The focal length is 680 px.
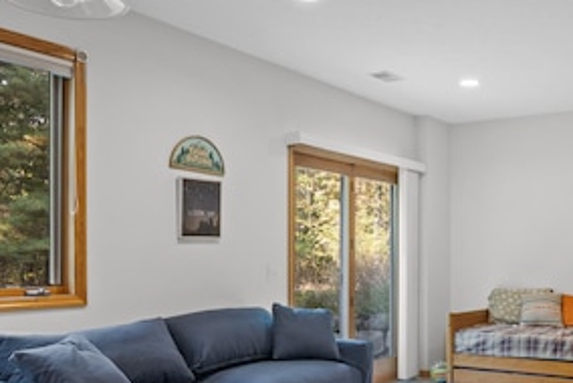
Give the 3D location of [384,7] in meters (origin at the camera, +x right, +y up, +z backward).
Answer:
(0.56, 1.02, -3.89)

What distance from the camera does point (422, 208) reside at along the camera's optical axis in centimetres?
658

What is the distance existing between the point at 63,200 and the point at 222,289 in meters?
1.19

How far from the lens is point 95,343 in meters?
3.52

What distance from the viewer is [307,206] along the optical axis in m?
5.47

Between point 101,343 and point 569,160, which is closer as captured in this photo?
point 101,343

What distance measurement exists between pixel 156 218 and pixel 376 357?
274 cm

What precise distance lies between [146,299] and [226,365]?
0.62 metres

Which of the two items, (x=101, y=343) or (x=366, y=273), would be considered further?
(x=366, y=273)

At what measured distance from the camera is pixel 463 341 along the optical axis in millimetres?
5612

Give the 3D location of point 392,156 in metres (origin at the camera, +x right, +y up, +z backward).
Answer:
(0.97, 0.32, -6.19)

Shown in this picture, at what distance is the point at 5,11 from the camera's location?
3.71 metres

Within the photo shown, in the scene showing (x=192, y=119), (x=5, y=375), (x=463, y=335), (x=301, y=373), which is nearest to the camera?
(x=5, y=375)

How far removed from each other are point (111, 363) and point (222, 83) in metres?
2.12

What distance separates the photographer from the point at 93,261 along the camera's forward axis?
12.9 ft

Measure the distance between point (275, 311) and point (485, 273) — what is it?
116 inches

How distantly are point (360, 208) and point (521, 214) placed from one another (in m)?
1.68

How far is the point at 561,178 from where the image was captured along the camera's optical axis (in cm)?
617

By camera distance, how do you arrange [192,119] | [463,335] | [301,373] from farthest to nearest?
[463,335] > [192,119] > [301,373]

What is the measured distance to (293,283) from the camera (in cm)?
519

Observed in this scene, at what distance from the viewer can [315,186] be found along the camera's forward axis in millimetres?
5573

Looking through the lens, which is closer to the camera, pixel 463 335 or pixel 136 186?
pixel 136 186

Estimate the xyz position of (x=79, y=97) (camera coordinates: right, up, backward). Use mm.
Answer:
(-1062, 476, -3968)
